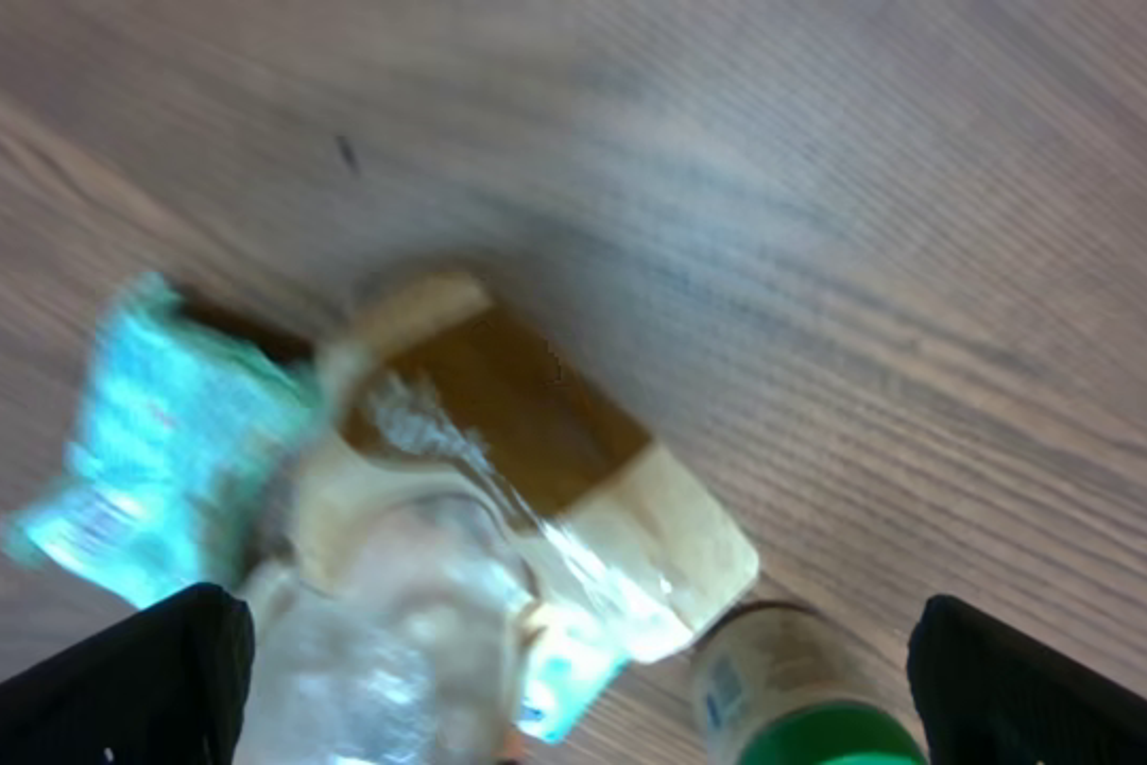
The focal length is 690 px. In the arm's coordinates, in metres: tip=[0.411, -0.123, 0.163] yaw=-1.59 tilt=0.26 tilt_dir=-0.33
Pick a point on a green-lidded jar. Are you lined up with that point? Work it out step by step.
Green-lidded jar: pixel (786, 712)
Going straight down, the gripper lands at: (543, 445)
Offset right in the image: about 0.081 m
Offset up in the image: about -0.098 m
Image right, in the arm's axes = (cos(yaw), sin(yaw)) = (cos(-1.59), sin(-1.59)) = (-0.019, -1.000)
Image up, in the arm's axes = (-sin(yaw), cos(yaw)) = (1.000, -0.019)
Move = offset right * image right + offset up * image up = 0.081 * (-0.019, -1.000) + (-0.098) * (1.000, -0.019) = (-0.100, -0.079) m
New position = tip + move = (0.411, -0.123) + (-0.100, -0.079) = (0.311, -0.202) m
Length of the move = sqrt((-0.100)^2 + (-0.079)^2) = 0.127 m
Lined up (within 0.02 m)? 0.127 >= 0.02, so no
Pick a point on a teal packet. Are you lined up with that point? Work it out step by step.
Teal packet: pixel (200, 404)
Going straight down, the gripper lands at: (543, 445)
Offset right in the image: about -0.108 m
Offset up in the image: about -0.001 m
Image right, in the arm's axes = (cos(yaw), sin(yaw)) = (cos(-1.59), sin(-1.59)) = (-0.019, -1.000)
Image up, in the arm's axes = (-sin(yaw), cos(yaw)) = (1.000, -0.019)
Move = offset right * image right + offset up * image up = -0.108 * (-0.019, -1.000) + (-0.001) * (1.000, -0.019) = (0.001, 0.108) m
New position = tip + move = (0.411, -0.123) + (0.001, 0.108) = (0.412, -0.015) m
Length of the move = sqrt(0.001^2 + 0.108^2) = 0.108 m
Lined up (within 0.02 m)? 0.108 >= 0.02, so no
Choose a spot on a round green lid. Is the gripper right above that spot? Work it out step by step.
Round green lid: pixel (823, 732)
Going straight down, the gripper lands at: (543, 445)
Offset right in the image: about 0.088 m
Offset up in the image: about -0.097 m
Image right, in the arm's axes = (cos(yaw), sin(yaw)) = (cos(-1.59), sin(-1.59)) = (-0.019, -1.000)
Image up, in the arm's axes = (-sin(yaw), cos(yaw)) = (1.000, -0.019)
Move = offset right * image right + offset up * image up = 0.088 * (-0.019, -1.000) + (-0.097) * (1.000, -0.019) = (-0.099, -0.086) m
New position = tip + move = (0.411, -0.123) + (-0.099, -0.086) = (0.312, -0.209) m
Length of the move = sqrt((-0.099)^2 + (-0.086)^2) = 0.131 m
Lined up (within 0.02 m)? 0.131 >= 0.02, so no
